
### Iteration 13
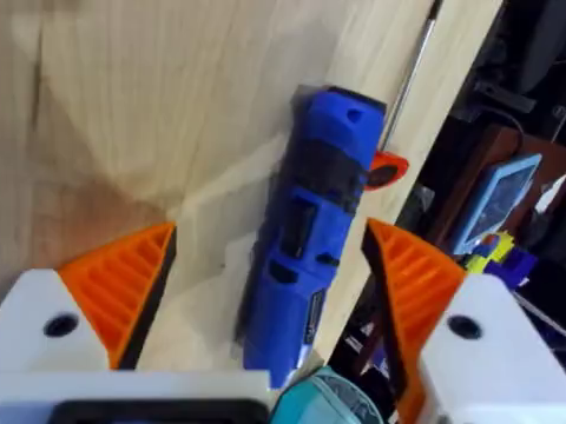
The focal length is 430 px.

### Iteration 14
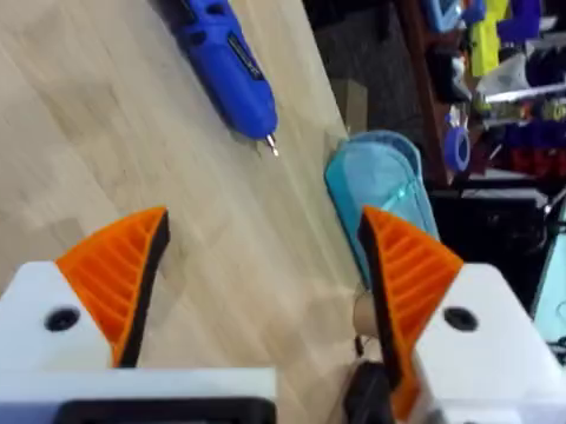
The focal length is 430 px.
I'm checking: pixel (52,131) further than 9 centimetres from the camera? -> Yep.
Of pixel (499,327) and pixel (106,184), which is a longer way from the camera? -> Pixel (106,184).
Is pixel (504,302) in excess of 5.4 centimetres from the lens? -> Yep.
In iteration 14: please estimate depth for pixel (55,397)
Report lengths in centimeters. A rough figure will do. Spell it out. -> Nine centimetres.
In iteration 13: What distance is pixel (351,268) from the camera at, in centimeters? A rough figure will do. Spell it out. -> Forty-one centimetres.
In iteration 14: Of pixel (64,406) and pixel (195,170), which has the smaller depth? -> Pixel (64,406).
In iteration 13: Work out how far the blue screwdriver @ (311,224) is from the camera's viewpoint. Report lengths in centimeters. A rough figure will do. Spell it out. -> Twenty-two centimetres.
